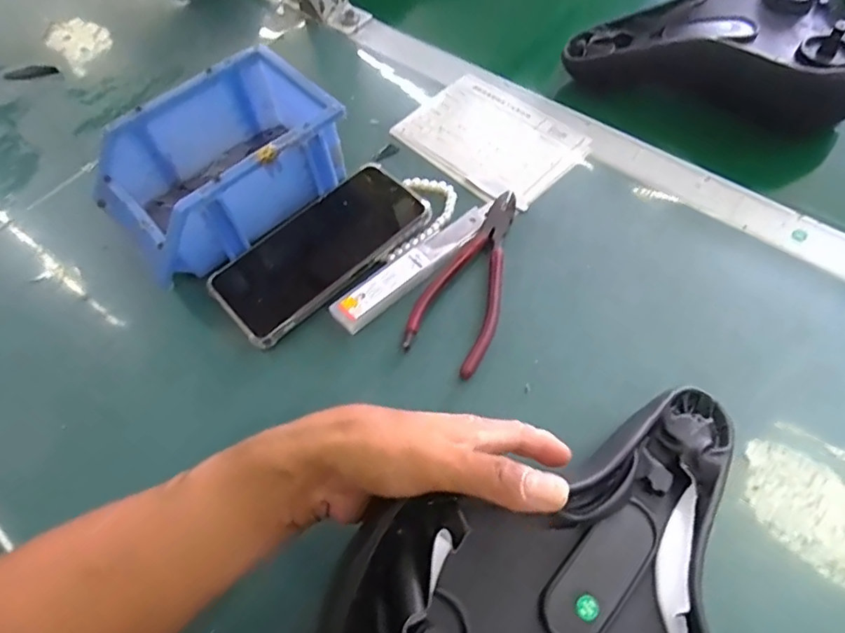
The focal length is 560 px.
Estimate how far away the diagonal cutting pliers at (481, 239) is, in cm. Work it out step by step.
Edge pixels: (510, 191), (462, 379)
True span across the line of sight: about 14.2 cm
Span in pixels = sqrt((510 - 462)^2 + (379 - 191)^2) = 194 px
Distance = focal length * true span / span in pixels = 560 * 14.2 / 194 = 41.0 cm
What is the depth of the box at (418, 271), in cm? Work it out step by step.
Edge pixels: (335, 320), (491, 203)
True span across the line of sight: about 14.5 cm
Span in pixels = sqrt((491 - 335)^2 + (320 - 203)^2) = 195 px
Distance = focal length * true span / span in pixels = 560 * 14.5 / 195 = 41.6 cm
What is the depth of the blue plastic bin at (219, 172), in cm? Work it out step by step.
Edge pixels: (127, 231), (323, 89)
True span across the line of sight: about 19.1 cm
Span in pixels = sqrt((323 - 127)^2 + (231 - 89)^2) = 242 px
Distance = focal length * true span / span in pixels = 560 * 19.1 / 242 = 44.2 cm
